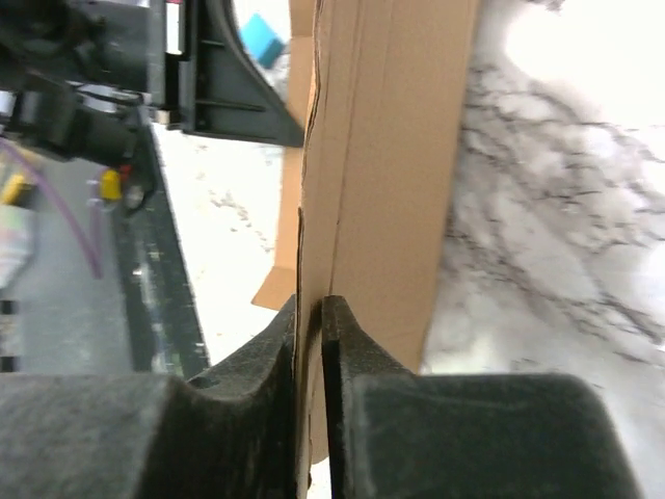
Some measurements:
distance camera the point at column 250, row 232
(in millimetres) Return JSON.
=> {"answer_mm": 378}
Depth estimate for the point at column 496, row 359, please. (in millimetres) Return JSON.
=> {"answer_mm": 227}
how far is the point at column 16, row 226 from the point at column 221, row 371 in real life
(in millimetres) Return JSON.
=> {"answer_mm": 903}
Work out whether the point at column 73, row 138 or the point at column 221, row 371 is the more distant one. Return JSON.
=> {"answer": "point at column 73, row 138"}
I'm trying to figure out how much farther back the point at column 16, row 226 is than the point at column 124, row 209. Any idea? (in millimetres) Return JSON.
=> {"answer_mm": 219}
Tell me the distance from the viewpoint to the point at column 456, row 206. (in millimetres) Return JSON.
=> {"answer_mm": 256}
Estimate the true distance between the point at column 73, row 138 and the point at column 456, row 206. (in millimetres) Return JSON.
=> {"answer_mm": 464}
